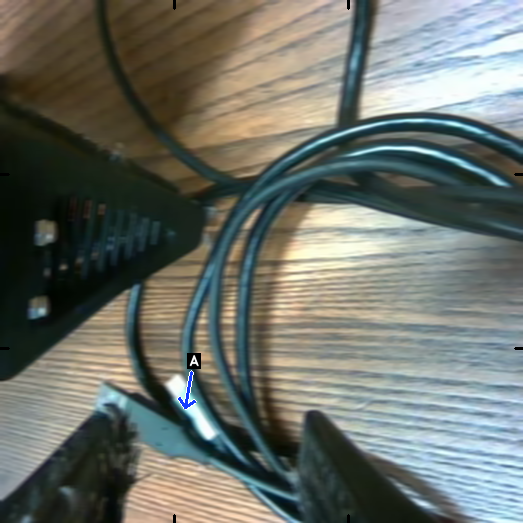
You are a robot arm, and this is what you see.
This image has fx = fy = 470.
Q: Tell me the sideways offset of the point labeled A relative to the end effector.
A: 0.6 inches left
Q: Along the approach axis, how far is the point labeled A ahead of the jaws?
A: 2.8 inches
